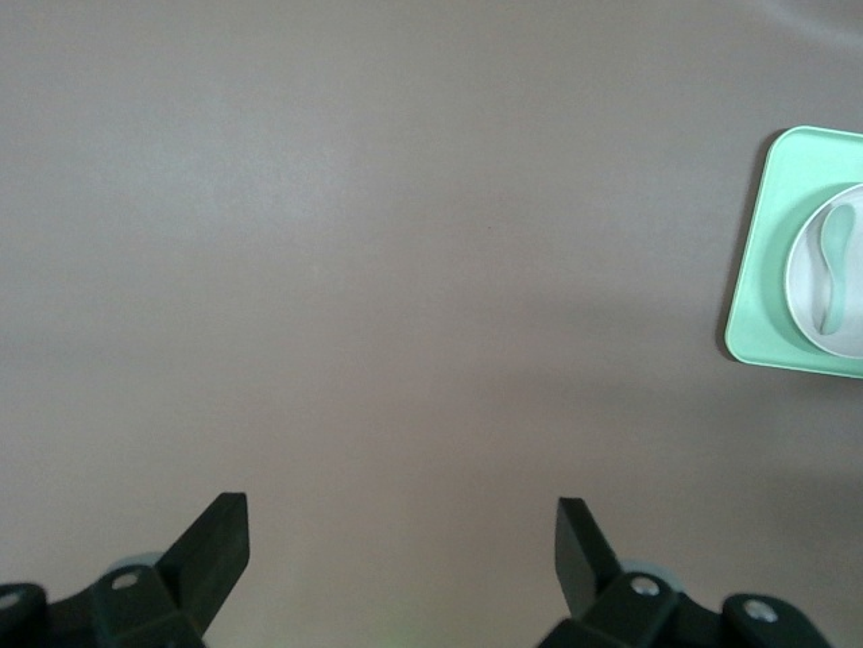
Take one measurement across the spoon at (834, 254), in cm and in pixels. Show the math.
Physical size ≈ 14.3 cm
Endpoints: (825, 334), (840, 205)
Size in pixels = √((840 - 825)² + (334 - 205)²) = 130 px
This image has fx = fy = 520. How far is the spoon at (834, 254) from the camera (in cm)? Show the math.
Depth = focal length · physical size / size in pixels = 520 · 14.3 / 130 = 57.2 cm
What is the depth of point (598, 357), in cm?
61.3
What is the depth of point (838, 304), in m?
0.584
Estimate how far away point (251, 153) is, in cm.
57.1
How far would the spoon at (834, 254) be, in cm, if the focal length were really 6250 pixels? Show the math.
Depth = focal length · physical size / size in pixels = 6250 · 14.3 / 130 = 687.5 cm
